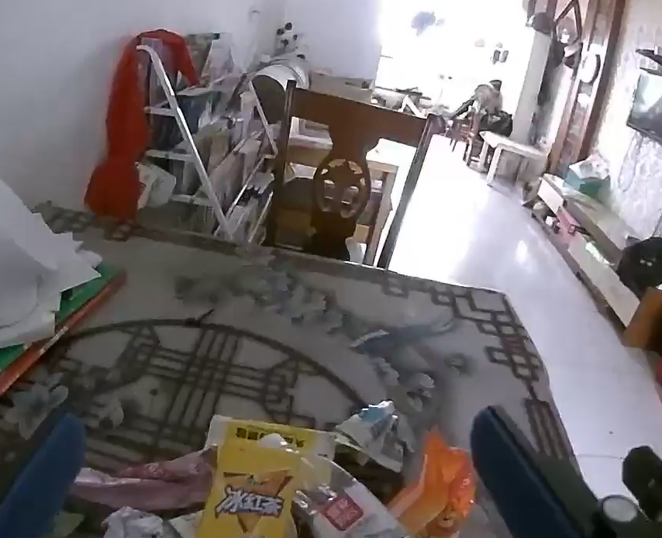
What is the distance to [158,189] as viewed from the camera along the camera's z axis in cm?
114.1

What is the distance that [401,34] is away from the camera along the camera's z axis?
493.8 cm

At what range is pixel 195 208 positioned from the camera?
3.998ft

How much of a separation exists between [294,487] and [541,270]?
118.87 inches

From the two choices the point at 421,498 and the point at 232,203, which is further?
the point at 232,203

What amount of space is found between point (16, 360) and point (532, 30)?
18.109 feet

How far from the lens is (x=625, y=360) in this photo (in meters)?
2.190

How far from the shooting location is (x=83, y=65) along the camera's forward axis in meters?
0.851

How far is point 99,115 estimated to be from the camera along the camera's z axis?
0.994 meters

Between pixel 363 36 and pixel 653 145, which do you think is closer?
pixel 653 145

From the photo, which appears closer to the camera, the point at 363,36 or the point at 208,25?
the point at 208,25

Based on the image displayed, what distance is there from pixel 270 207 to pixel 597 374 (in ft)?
5.814

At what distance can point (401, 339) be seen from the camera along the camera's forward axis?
0.654m

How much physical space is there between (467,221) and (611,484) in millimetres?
2317

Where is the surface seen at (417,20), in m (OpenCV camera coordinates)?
(1.039, -2.800, 4.838)

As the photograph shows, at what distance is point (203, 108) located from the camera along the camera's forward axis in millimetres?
1273

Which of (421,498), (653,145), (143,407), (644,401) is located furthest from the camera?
(653,145)

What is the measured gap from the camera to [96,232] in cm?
73.7

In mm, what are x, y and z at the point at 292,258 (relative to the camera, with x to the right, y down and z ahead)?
(-64, -18, 793)

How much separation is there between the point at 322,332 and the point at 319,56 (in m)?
3.404

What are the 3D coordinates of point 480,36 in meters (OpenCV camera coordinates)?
(1.790, -2.660, 4.869)

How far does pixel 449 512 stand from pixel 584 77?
448.9cm

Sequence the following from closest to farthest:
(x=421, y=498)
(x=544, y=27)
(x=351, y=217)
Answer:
1. (x=421, y=498)
2. (x=351, y=217)
3. (x=544, y=27)
